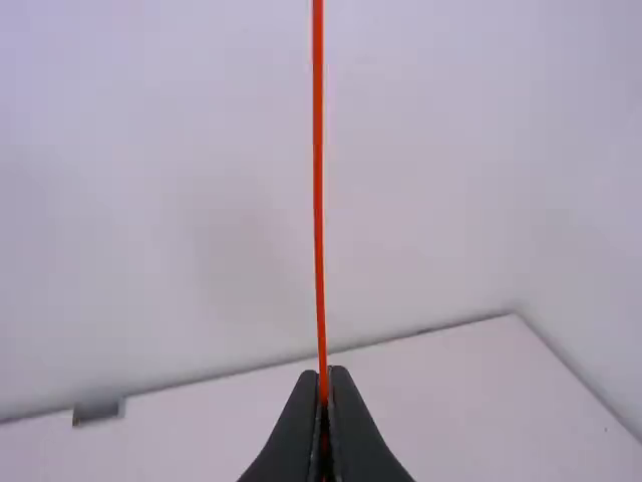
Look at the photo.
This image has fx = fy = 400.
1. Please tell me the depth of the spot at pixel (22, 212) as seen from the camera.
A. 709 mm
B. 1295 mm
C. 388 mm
C
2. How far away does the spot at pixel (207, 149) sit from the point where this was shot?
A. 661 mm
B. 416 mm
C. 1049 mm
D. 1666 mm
B
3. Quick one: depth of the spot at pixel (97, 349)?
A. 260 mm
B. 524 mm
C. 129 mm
B
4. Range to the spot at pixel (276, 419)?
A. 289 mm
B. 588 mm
B
